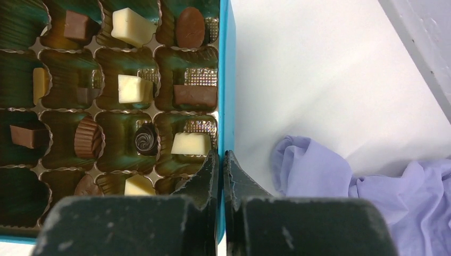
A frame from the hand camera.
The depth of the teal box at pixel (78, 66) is 7 in.
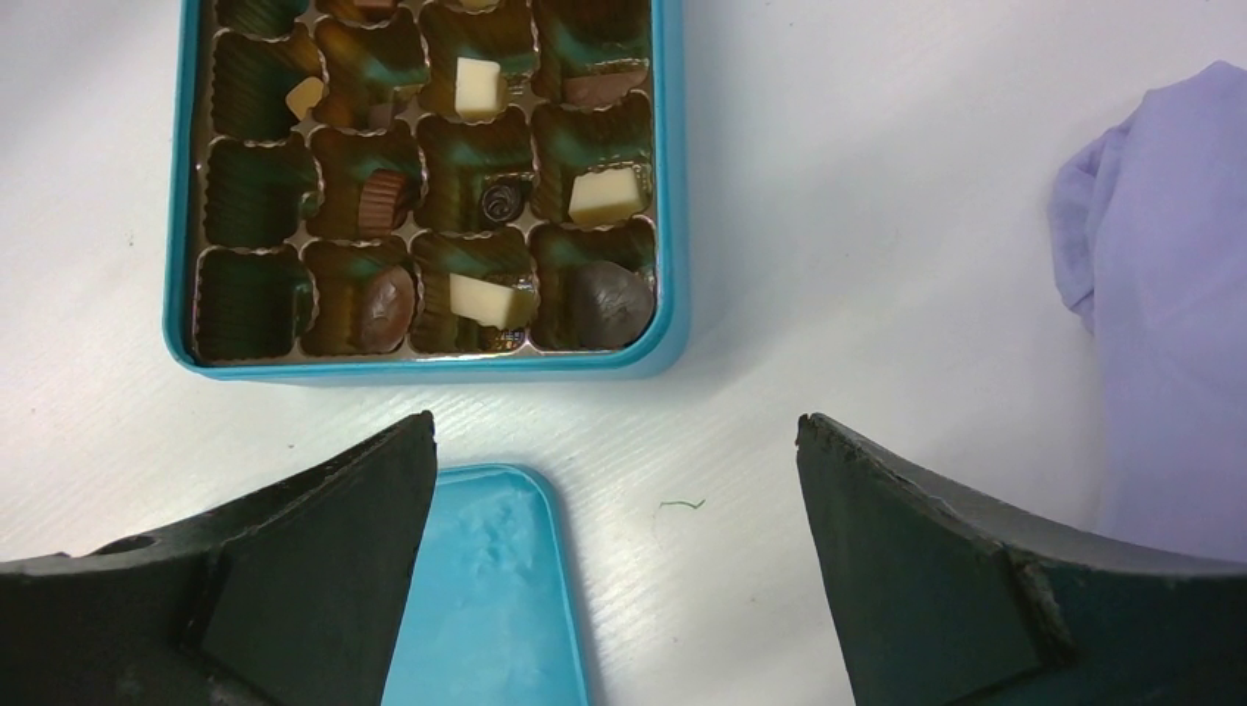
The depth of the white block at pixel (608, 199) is 9 in.
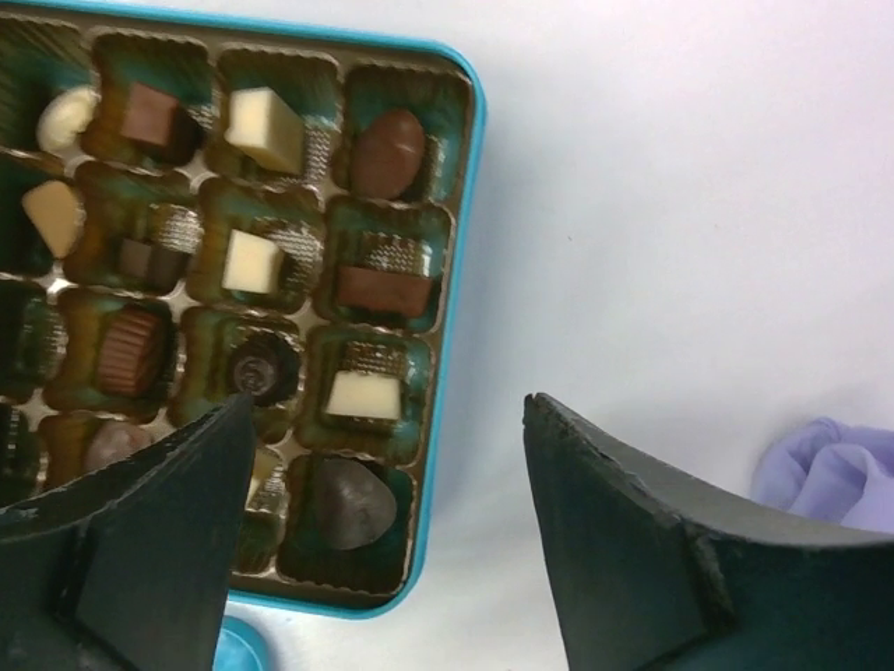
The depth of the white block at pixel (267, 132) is 8 in.
